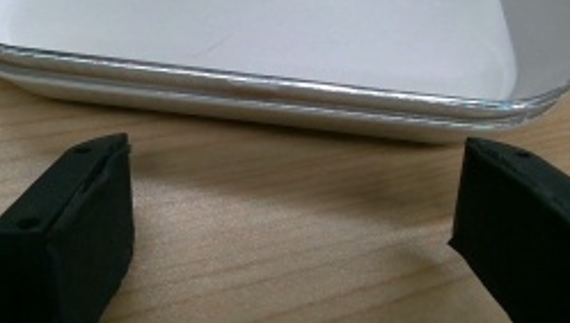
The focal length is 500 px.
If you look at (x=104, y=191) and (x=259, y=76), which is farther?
(x=259, y=76)

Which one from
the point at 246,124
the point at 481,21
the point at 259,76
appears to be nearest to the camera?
the point at 259,76

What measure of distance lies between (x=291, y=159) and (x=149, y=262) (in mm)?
40

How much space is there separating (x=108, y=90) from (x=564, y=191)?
0.271 feet

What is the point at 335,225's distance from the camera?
0.113 meters

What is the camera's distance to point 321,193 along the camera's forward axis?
0.382ft

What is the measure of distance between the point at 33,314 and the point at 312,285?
2.30 inches

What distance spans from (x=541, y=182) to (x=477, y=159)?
0.043ft

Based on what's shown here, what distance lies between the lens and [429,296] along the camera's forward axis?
0.109 metres

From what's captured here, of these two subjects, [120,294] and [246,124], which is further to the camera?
[246,124]

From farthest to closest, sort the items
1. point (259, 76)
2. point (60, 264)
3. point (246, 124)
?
point (246, 124) → point (259, 76) → point (60, 264)

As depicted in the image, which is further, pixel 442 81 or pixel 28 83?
pixel 442 81

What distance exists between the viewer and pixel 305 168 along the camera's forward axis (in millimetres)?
119

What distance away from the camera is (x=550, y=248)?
0.072 metres

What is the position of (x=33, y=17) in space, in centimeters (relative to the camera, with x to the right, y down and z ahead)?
(-6.4, -3.7, 12.0)

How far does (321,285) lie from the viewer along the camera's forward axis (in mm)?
106

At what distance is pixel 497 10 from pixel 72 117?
12.0 centimetres

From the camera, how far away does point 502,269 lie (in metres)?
0.084

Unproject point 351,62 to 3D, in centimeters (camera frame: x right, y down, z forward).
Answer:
(1.7, -2.6, 12.9)

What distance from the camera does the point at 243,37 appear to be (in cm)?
12.8

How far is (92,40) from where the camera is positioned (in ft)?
0.394

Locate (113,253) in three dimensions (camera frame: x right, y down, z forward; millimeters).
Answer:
(-28, 15, 79)

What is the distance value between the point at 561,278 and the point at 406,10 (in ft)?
0.299
